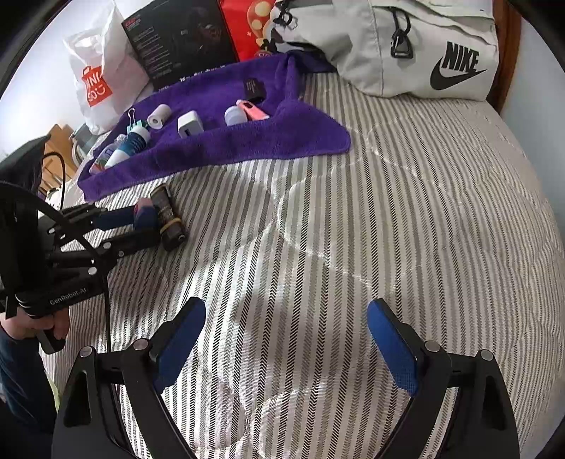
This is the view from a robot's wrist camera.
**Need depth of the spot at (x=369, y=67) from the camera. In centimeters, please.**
17.3 cm

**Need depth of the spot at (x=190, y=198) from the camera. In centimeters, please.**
18.2 cm

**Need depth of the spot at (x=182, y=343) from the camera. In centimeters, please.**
7.8 cm

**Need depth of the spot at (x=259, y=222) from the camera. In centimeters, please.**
15.8 cm

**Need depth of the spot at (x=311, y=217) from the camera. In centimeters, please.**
15.2 cm

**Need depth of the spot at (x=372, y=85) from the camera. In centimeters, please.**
19.7 cm

